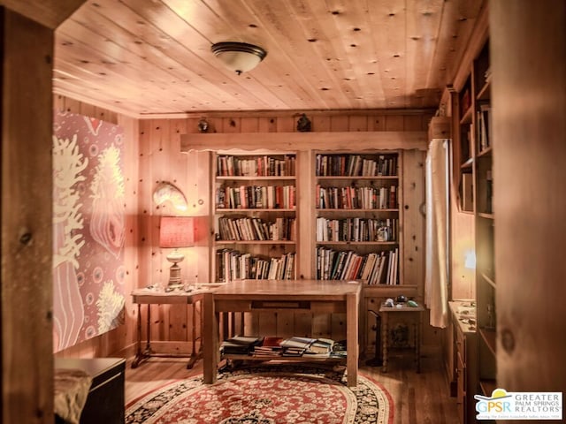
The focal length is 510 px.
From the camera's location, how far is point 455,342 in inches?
141

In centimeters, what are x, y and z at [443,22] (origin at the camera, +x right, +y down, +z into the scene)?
(79, -93, 251)

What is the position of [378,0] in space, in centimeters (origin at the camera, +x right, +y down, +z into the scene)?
(41, -92, 223)

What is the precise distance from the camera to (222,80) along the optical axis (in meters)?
3.79

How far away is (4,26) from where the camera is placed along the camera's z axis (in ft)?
3.16

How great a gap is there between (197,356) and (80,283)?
132cm

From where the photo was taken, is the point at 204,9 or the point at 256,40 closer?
the point at 204,9

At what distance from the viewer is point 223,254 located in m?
5.20

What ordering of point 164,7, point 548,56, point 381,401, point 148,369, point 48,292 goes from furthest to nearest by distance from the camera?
point 148,369
point 381,401
point 164,7
point 48,292
point 548,56

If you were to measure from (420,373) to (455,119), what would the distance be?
2.14 m

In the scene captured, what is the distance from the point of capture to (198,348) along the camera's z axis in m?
5.05

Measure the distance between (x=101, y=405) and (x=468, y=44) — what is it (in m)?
2.55

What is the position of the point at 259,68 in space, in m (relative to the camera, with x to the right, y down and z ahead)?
(-0.16, -0.96, 3.42)

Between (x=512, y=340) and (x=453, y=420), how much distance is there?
9.72ft

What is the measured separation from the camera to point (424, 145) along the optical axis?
15.4 feet

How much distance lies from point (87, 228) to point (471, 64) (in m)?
3.15

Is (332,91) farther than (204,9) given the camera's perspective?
Yes

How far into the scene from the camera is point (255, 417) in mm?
3344

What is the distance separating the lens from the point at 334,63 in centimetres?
326

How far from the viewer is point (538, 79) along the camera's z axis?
23.2 inches

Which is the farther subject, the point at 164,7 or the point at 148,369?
the point at 148,369

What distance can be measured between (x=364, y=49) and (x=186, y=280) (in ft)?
10.1

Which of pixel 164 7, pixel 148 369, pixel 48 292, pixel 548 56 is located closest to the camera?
pixel 548 56
